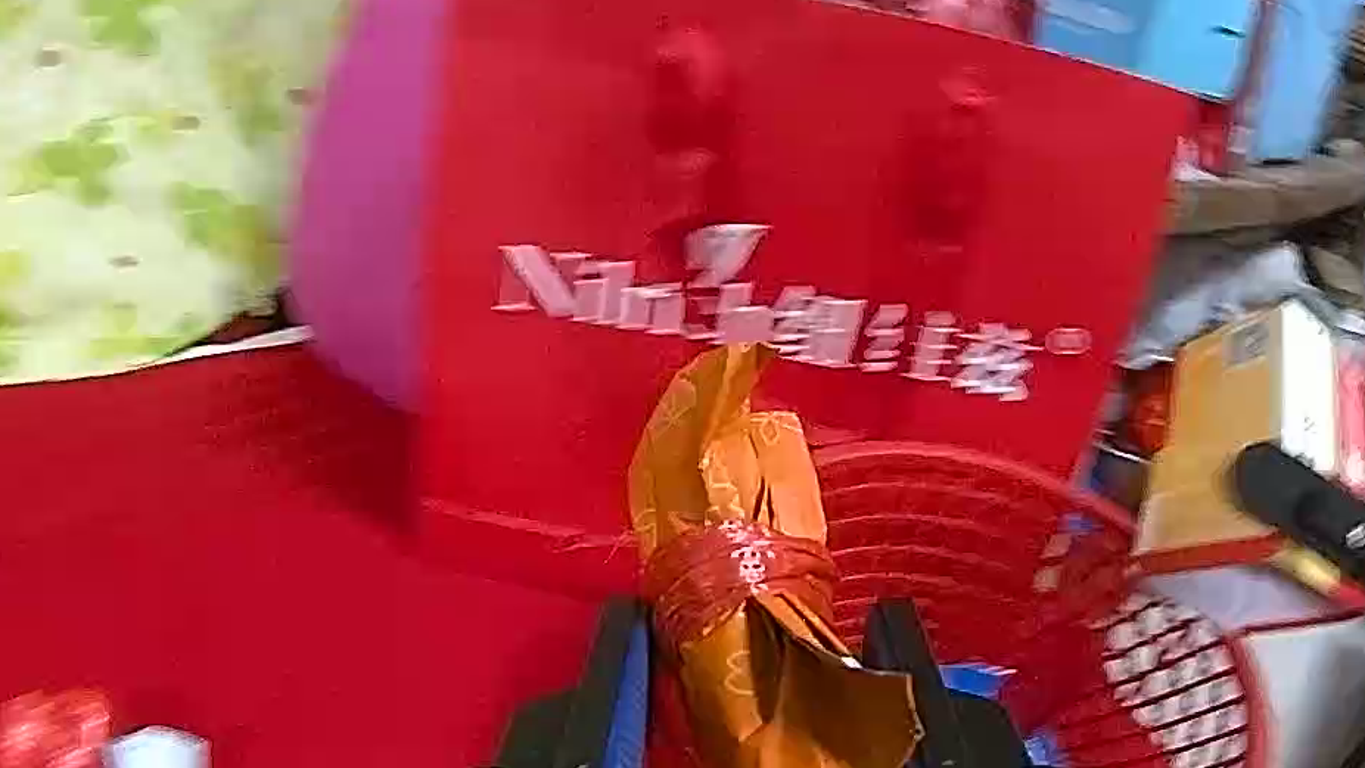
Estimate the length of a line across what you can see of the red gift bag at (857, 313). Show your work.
True size ≈ 34.5 cm
Opposite edges: (424, 253), (1116, 350)
Apparent size = √((1116 − 424)² + (350 − 253)²) = 699 px
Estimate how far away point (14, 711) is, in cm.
28.5
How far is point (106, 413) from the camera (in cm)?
58.1
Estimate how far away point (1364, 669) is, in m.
1.107
